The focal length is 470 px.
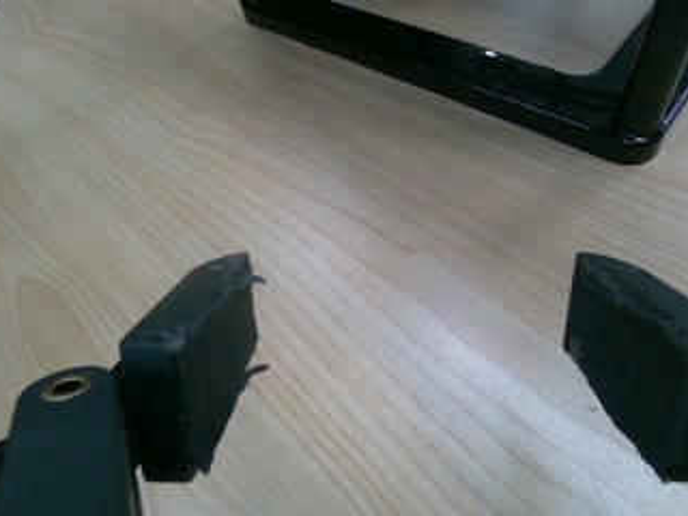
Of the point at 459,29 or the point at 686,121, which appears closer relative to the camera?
the point at 686,121

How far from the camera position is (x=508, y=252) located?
184 mm

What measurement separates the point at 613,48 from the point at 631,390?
0.216 metres

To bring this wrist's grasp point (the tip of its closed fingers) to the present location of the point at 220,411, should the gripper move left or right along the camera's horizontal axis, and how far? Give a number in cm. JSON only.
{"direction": "left", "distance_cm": 3.7}

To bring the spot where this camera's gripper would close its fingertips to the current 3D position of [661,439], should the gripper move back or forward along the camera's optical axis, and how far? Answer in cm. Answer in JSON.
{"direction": "back", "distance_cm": 4.2}

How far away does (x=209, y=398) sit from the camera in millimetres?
76

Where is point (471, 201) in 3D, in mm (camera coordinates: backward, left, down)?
(-200, -56, -25)

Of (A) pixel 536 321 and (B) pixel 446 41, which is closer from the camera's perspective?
(A) pixel 536 321

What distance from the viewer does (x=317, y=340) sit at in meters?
0.185

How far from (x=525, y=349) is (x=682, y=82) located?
0.138 meters

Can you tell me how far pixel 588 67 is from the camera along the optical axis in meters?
0.223

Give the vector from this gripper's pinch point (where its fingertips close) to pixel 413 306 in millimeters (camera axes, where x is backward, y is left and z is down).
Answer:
(-70, -12, 12)

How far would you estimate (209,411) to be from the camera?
7.6cm

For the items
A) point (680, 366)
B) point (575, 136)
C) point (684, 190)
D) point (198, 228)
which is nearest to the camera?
point (680, 366)

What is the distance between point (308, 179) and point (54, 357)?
0.453 ft

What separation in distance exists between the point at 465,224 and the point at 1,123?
0.317 m

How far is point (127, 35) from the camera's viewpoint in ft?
1.138

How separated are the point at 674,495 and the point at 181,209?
23.0 cm

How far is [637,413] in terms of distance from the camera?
0.075 meters

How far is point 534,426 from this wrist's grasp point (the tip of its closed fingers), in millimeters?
77

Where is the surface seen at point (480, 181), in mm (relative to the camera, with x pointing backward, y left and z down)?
(-205, -61, -34)

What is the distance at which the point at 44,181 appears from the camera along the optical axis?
28.0 centimetres

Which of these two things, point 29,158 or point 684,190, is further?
point 29,158

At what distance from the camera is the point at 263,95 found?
0.274 meters

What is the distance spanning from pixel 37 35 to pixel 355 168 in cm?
31.8

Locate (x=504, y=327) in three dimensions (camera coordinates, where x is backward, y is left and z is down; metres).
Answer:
(-0.168, -0.059, 0.026)

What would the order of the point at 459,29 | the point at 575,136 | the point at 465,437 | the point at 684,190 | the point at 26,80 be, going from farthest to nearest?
the point at 26,80 → the point at 459,29 → the point at 575,136 → the point at 684,190 → the point at 465,437
